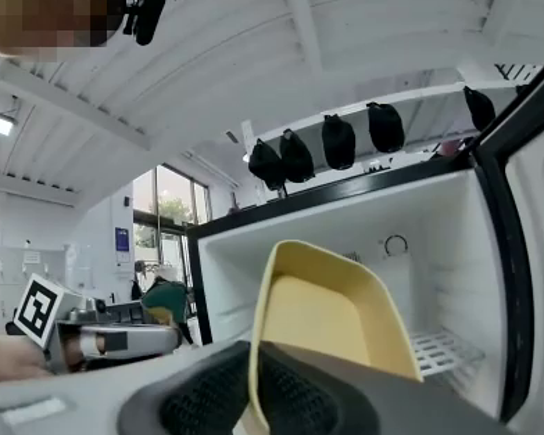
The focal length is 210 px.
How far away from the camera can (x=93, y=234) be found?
2.802 metres

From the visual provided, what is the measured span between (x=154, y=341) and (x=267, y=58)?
2140 millimetres

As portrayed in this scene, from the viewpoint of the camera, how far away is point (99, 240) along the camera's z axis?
112.95 inches

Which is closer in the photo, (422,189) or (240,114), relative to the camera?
(422,189)

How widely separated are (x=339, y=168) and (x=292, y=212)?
0.791m

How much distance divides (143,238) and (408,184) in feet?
15.933

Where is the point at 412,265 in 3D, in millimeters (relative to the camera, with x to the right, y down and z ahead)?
(292, 93, 384)

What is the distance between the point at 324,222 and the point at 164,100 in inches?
86.15

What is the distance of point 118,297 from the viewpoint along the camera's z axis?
290.0 cm

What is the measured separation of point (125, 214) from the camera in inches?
140.32

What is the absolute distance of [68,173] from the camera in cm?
212.8

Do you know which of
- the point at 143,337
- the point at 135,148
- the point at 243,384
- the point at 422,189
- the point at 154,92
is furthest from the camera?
the point at 135,148

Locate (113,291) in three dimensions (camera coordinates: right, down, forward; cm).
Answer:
(-268.5, 122.0, 283.4)

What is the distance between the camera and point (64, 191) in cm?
238.0

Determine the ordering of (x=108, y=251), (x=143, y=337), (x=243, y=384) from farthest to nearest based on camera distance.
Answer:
(x=108, y=251)
(x=143, y=337)
(x=243, y=384)

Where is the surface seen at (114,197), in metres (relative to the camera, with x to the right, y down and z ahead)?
(-2.995, -0.445, 3.395)

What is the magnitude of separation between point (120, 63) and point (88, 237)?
2794 millimetres

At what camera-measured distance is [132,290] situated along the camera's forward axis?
10.608 ft

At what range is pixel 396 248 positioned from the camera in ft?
1.313

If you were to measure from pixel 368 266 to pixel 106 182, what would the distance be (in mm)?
3290

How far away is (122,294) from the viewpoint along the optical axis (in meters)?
3.002

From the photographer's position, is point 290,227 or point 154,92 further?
point 154,92

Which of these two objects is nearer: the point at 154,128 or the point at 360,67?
the point at 360,67
